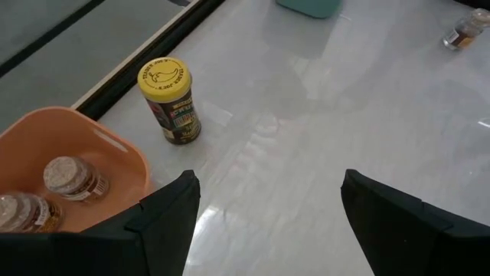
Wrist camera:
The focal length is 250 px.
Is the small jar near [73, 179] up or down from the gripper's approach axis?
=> To aim directly at the small jar near [73, 179], the end effector must shift, in its own frame, down.
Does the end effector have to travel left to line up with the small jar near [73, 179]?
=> Yes.
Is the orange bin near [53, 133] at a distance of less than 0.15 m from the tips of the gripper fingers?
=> No.
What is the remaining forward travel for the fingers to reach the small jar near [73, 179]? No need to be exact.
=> To be level with the small jar near [73, 179], the gripper must still advance 0.11 m.
